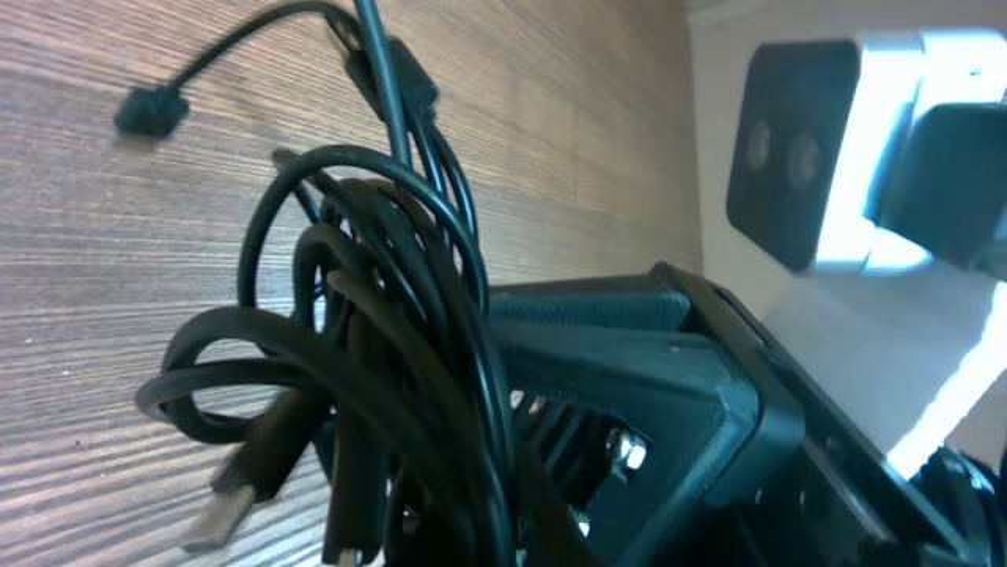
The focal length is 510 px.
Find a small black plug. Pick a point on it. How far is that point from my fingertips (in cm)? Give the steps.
Where the fingertips would meet: pixel (499, 465), depth ≈ 9.5 cm
Small black plug: pixel (154, 109), depth ≈ 20.0 cm
Ahead = object depth - fingertip depth = 20.0 - 9.5 = 10.5 cm
Right of the fingertips ≈ -13.8 cm
Down from the fingertips ≈ -10.3 cm
Distance = √(ahead² + right² + down²) = √(10.5² + (-13.8)² + (-10.3)²) = 20.2 cm
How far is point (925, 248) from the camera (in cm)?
7.9
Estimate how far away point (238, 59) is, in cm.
22.9
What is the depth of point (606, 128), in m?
0.559
